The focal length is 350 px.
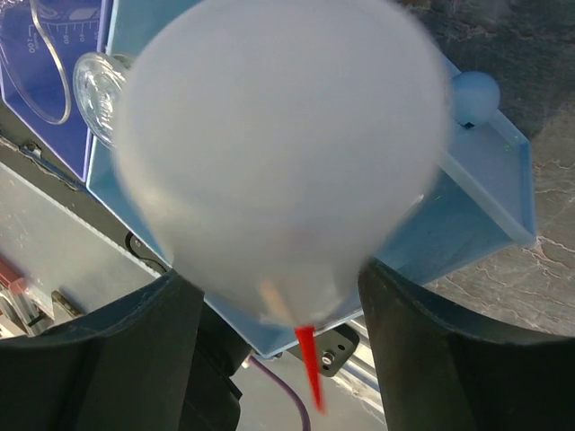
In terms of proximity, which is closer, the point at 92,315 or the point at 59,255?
the point at 92,315

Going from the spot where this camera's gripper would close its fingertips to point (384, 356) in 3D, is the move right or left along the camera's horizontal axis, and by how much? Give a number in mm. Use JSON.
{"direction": "right", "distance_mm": 34}

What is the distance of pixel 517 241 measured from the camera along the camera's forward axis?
0.321ft

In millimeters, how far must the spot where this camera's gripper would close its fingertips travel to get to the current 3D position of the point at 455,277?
116

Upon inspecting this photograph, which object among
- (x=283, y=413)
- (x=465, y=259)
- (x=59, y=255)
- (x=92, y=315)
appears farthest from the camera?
(x=59, y=255)

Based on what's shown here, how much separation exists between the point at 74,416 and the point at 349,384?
0.295 m

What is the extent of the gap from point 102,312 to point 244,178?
0.051 meters

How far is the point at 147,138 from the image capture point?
0.105 metres

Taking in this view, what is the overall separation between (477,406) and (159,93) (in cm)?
11.2

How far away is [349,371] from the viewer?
0.299 meters

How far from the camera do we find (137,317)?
84 mm

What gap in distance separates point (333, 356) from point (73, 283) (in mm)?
465

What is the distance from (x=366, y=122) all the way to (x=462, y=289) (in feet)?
0.491

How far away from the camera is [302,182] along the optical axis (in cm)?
9.9

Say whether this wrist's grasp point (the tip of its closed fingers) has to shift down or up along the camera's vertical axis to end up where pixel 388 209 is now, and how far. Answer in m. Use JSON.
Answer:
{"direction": "up", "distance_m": 0.023}

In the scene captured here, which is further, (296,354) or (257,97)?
(296,354)

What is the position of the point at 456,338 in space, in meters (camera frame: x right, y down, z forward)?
(0.032, 0.023, 0.066)

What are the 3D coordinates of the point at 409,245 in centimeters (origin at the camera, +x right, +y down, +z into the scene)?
(5.4, 1.3, 15.2)

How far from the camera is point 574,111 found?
137 mm

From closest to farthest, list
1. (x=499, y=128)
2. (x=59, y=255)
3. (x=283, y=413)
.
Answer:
1. (x=499, y=128)
2. (x=283, y=413)
3. (x=59, y=255)

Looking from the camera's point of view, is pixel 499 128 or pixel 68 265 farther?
pixel 68 265

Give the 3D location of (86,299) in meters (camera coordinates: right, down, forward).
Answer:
(-0.325, 0.136, 0.569)

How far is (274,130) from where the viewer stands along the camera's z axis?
0.101m

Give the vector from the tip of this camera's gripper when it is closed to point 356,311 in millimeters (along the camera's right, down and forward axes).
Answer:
(33, 22, 8)

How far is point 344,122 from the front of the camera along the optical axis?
0.101m

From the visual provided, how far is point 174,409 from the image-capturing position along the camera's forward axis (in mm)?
108
